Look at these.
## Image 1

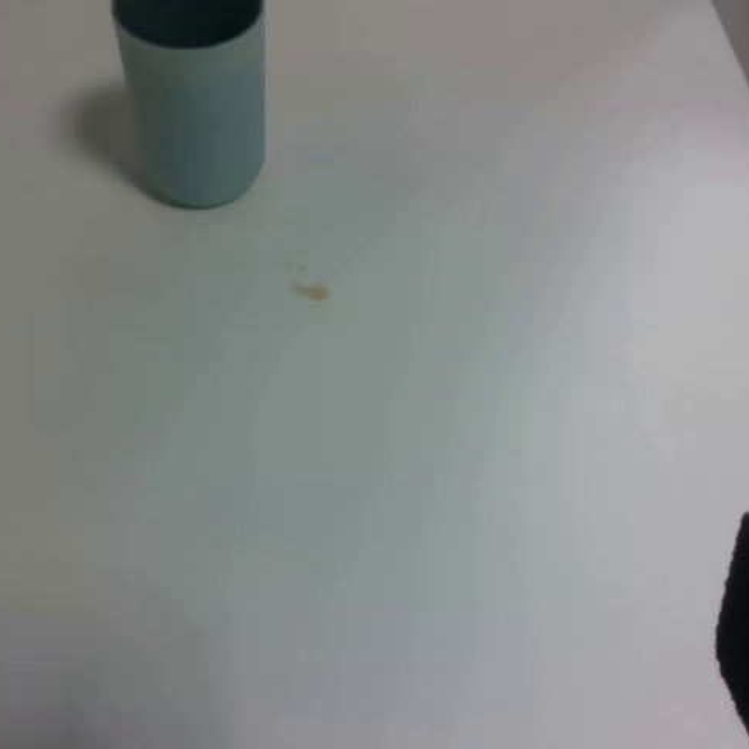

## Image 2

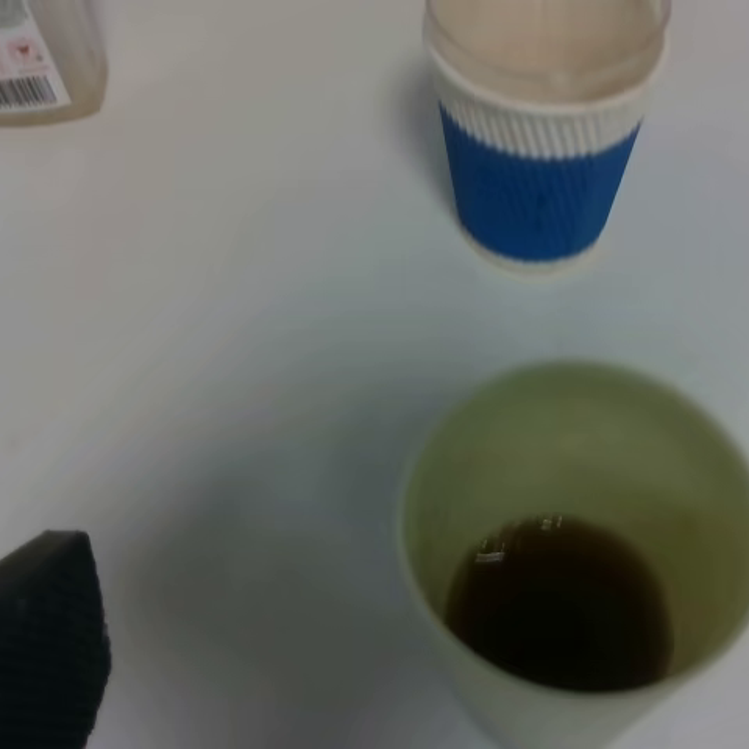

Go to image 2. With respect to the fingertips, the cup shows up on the right side of the frame.
